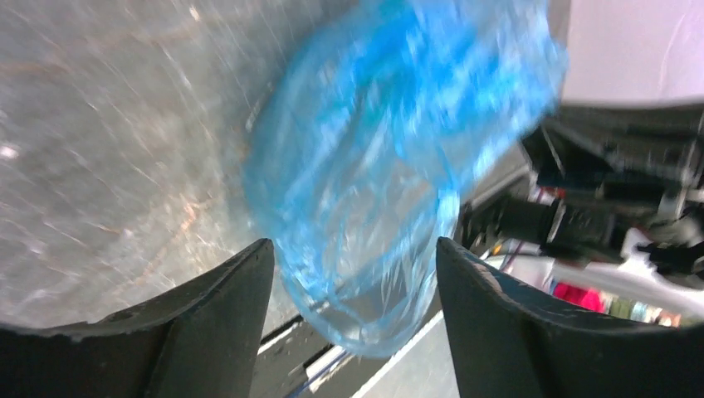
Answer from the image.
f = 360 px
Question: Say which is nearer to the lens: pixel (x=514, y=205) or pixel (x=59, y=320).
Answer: pixel (x=59, y=320)

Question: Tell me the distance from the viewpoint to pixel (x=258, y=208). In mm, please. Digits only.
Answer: 231

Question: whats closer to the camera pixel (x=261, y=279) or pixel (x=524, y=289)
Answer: pixel (x=524, y=289)

